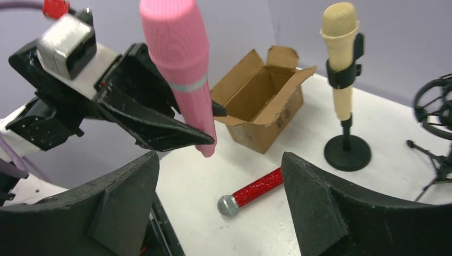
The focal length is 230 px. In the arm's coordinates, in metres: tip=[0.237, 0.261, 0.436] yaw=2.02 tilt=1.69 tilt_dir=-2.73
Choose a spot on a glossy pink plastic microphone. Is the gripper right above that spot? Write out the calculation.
Glossy pink plastic microphone: pixel (171, 18)
Where the gripper would land: below the picture
Error right in the picture ≈ -0.002 m
Error up in the picture ≈ 0.048 m
Picture right, in the arm's axes = (cos(yaw), sin(yaw)) = (cos(2.02), sin(2.02)) = (-0.434, 0.901)
Picture up, in the arm's axes = (-sin(yaw), cos(yaw)) = (-0.901, -0.434)
Move = error right × picture right + error up × picture up = -0.002 × (-0.434, 0.901) + 0.048 × (-0.901, -0.434) = (-0.042, -0.023) m
New position = tip + move = (0.237, 0.261) + (-0.042, -0.023) = (0.195, 0.238) m
Length of the move = √((-0.042)² + (-0.023)²) = 0.048 m
Lined up (within 0.02 m)? 0.048 ≥ 0.02, so no
